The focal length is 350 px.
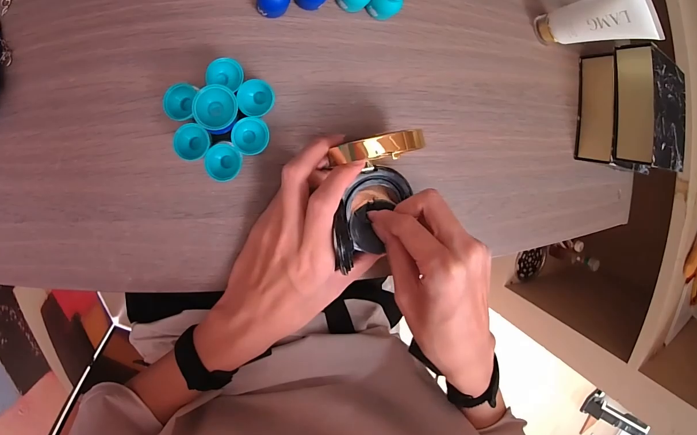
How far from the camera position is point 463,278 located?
229 mm

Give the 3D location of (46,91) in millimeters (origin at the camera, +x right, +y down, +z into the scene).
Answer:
(-259, -103, 206)

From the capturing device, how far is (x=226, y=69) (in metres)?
0.216

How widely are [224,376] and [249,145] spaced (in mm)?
200

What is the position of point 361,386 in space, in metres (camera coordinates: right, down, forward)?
(0.021, 0.199, 0.382)

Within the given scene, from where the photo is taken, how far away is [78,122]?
222 mm

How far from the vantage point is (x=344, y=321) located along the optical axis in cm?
41.5

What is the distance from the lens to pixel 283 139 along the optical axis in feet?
0.900

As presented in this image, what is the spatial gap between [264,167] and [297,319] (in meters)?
0.124

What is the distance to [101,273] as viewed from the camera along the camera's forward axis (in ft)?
0.842

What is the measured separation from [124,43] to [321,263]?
23.6 cm

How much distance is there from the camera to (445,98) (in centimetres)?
30.6

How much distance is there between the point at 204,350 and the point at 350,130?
223 millimetres

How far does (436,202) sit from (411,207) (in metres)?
0.021

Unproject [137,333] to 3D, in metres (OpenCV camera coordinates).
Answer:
(-0.240, 0.144, 0.344)

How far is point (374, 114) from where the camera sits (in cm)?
29.1

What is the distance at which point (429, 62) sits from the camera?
29.3 centimetres
